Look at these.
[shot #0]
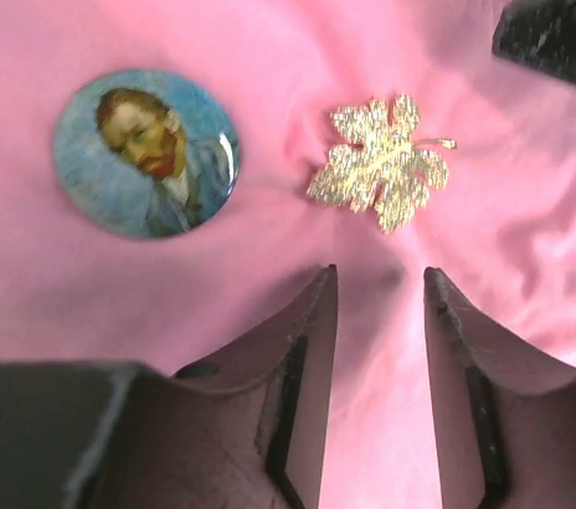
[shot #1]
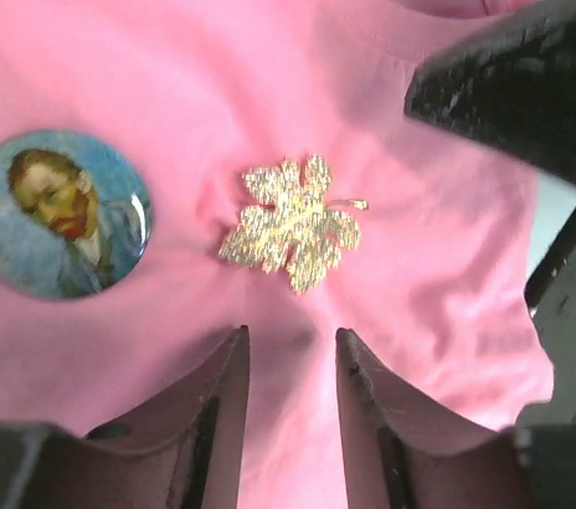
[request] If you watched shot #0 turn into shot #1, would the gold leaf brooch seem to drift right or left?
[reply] left
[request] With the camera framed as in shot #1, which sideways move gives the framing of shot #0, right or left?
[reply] left
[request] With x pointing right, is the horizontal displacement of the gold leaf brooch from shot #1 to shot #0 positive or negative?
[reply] positive
